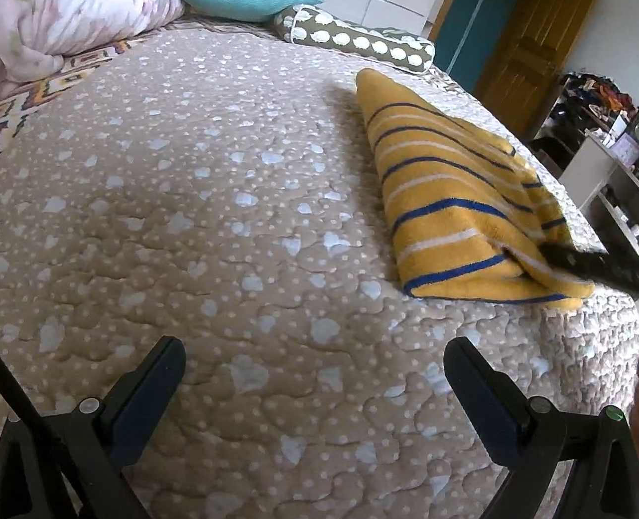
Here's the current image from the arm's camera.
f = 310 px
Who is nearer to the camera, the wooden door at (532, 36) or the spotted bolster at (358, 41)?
The spotted bolster.
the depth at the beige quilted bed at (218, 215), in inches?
7.1 inches.
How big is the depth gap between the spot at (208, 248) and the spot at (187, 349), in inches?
1.6 inches.
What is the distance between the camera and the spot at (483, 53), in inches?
95.4 inches.
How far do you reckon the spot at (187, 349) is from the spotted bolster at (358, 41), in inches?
30.4 inches.
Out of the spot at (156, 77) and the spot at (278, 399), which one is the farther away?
The spot at (156, 77).
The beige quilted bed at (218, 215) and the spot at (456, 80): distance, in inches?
138.7 inches.
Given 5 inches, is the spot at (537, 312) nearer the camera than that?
No.
